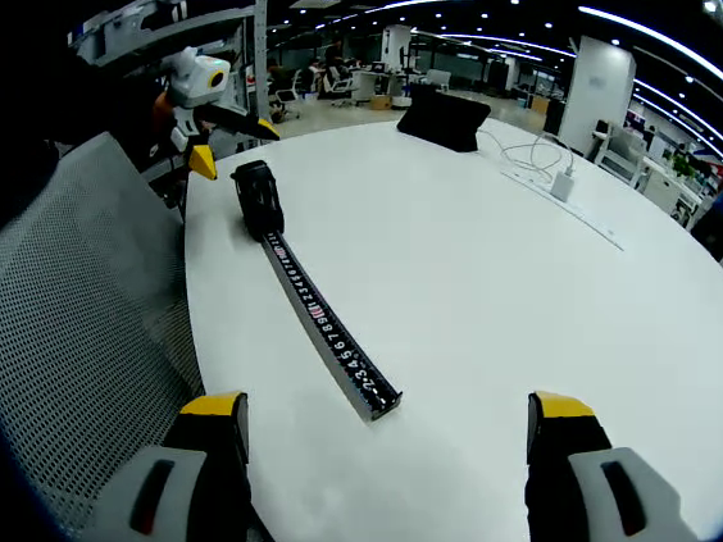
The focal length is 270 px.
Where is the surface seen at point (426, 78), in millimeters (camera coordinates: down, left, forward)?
(-3852, -1225, 4353)

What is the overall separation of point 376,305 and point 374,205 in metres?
0.178

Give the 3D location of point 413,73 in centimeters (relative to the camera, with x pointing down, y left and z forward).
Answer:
(-384.2, -94.0, 422.0)

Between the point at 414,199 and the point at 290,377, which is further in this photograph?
the point at 414,199

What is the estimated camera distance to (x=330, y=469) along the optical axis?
0.144 meters

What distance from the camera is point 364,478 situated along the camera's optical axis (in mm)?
140

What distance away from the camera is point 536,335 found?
0.694 feet

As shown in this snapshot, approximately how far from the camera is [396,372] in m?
0.197

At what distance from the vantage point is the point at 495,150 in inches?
23.63

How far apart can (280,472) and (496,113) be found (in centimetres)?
560.4

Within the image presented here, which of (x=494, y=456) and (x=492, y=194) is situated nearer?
(x=494, y=456)

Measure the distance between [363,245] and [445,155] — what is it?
0.364m

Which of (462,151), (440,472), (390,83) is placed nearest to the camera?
(440,472)

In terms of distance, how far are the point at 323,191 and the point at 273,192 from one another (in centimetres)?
11.8

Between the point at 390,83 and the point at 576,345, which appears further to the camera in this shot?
the point at 390,83

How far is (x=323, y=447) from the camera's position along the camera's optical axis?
156 millimetres

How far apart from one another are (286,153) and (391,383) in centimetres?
54.3

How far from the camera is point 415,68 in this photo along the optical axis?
178.02 inches

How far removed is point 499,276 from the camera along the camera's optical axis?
0.881ft

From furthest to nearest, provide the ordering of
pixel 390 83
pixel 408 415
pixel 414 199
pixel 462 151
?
pixel 390 83, pixel 462 151, pixel 414 199, pixel 408 415

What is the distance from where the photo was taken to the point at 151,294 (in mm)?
224

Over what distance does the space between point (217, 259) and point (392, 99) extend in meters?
4.837

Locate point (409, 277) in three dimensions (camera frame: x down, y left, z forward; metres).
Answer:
(0.006, -0.048, 0.271)
